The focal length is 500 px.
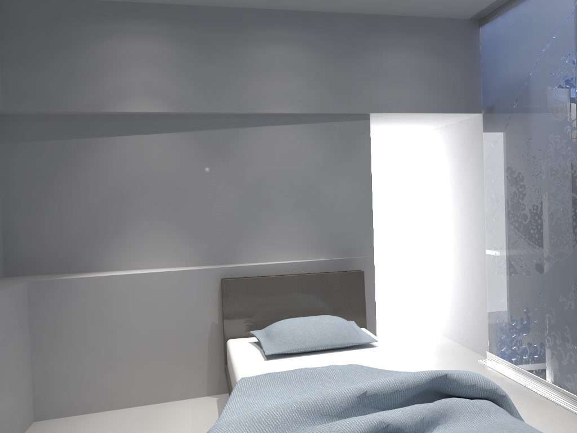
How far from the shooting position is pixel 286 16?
3661 mm

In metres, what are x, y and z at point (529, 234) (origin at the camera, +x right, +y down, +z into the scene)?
(1.69, 0.12, 3.49)

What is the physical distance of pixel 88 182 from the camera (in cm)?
348

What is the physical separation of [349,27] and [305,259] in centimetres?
178

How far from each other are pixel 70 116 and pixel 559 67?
10.6 feet

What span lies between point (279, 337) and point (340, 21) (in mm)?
2360

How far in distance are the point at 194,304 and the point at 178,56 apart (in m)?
1.73

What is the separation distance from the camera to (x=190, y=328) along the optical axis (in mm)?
3466

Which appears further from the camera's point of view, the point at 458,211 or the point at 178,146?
the point at 458,211

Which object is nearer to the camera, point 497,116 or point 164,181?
point 164,181

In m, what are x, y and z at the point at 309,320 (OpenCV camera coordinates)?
(0.14, 0.66, 3.19)

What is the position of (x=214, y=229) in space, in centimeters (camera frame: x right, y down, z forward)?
(-54, 9, 365)

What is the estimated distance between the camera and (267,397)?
7.40 ft

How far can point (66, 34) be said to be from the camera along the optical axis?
3340mm

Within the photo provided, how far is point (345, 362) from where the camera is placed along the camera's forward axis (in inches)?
111

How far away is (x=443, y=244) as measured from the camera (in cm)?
477

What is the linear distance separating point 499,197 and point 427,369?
1446 millimetres

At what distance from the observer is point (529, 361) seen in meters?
3.55

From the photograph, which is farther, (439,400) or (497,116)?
(497,116)

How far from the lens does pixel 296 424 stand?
190 centimetres

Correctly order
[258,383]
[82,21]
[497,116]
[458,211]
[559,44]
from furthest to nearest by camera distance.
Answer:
[458,211], [497,116], [82,21], [559,44], [258,383]

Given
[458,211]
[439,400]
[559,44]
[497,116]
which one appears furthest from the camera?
[458,211]

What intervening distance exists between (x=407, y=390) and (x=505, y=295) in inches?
82.5
